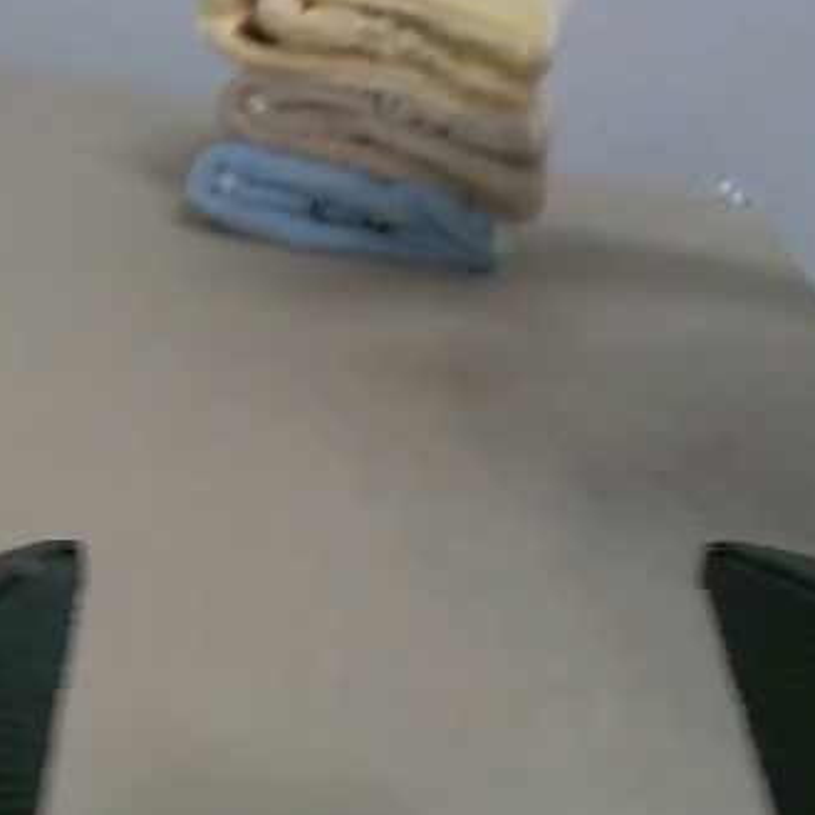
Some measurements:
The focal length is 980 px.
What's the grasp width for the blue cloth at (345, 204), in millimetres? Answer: 38
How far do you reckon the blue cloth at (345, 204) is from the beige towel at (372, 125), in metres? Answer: 0.035
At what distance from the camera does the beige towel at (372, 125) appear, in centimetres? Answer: 41.7
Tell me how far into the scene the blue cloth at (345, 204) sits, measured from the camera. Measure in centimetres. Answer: 43.2
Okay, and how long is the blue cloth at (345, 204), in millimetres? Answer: 141
